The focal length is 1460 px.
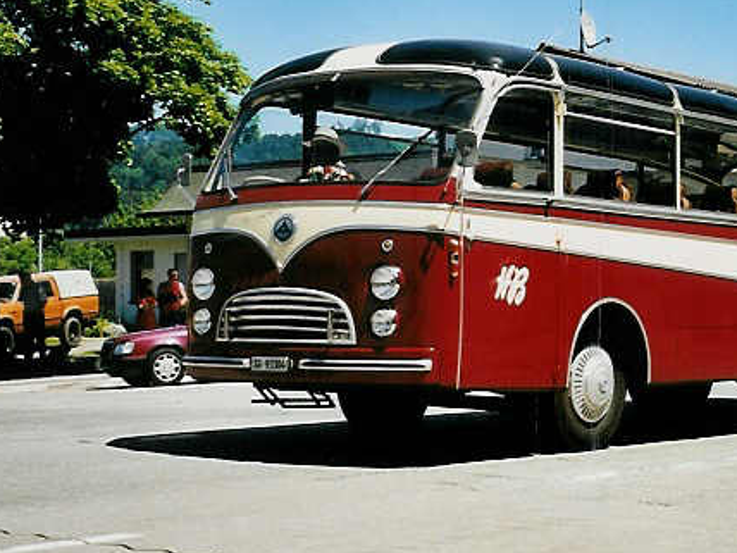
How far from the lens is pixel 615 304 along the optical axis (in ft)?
39.6

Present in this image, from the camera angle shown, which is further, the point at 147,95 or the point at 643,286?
the point at 147,95

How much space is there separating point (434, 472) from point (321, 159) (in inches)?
105

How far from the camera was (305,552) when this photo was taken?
7224 mm

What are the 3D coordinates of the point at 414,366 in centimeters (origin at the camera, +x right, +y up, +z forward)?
(33, -64, 1046)

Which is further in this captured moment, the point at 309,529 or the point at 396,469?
the point at 396,469

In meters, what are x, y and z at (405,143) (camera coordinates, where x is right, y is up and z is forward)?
(0.28, 1.00, 11.02)

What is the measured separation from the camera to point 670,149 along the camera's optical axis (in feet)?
42.2

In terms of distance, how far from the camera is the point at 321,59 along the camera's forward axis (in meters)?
12.0

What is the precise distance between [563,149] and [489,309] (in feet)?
5.27

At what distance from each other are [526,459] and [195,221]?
10.6ft

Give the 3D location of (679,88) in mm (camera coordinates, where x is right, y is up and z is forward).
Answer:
(2830, 1715, 13088)

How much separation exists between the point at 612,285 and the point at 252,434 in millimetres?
3731

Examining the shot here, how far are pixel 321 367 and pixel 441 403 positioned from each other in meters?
2.17

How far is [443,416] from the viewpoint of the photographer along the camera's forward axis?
15973 mm

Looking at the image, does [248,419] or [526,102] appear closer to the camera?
[526,102]

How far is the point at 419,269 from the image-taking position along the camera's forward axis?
1056cm

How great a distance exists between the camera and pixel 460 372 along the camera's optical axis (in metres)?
10.7

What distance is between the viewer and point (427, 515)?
8.40 m

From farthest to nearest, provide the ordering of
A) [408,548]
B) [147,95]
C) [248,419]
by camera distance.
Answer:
[147,95] → [248,419] → [408,548]

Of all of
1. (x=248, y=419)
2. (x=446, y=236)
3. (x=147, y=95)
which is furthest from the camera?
(x=147, y=95)

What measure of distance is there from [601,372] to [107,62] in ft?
50.5

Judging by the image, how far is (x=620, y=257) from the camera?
12.1 metres
